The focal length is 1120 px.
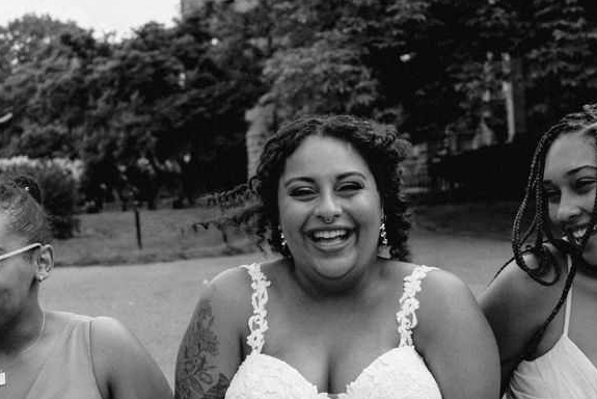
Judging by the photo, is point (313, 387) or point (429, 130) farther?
point (429, 130)

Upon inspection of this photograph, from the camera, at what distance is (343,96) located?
22.5 meters

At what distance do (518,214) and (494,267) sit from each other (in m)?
15.0

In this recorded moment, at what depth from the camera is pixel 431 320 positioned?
3028mm

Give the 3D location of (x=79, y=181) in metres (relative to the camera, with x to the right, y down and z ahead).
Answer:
(-7.72, -0.63, 39.30)

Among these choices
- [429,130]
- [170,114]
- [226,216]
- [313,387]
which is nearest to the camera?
[313,387]

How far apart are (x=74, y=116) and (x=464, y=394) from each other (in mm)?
36670

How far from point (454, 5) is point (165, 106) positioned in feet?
53.4

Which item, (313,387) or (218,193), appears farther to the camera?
(218,193)

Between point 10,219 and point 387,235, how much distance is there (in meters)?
1.10

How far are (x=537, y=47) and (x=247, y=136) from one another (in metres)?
17.6

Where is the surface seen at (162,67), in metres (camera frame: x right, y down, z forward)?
(-4.52, -4.37, 37.30)

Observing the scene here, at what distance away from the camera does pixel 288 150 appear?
10.3 feet

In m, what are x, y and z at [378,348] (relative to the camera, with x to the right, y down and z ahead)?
(0.22, 0.40, 3.03)

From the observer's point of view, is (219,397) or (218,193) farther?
(218,193)

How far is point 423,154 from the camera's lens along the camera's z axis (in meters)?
36.7

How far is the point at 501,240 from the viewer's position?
72.8 ft

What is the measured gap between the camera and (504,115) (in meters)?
27.8

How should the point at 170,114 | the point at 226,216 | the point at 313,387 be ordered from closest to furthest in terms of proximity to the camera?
the point at 313,387 → the point at 226,216 → the point at 170,114

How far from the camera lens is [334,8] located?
911 inches

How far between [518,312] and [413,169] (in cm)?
3189

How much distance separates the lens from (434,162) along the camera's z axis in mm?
32863

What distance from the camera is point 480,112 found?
80.1ft
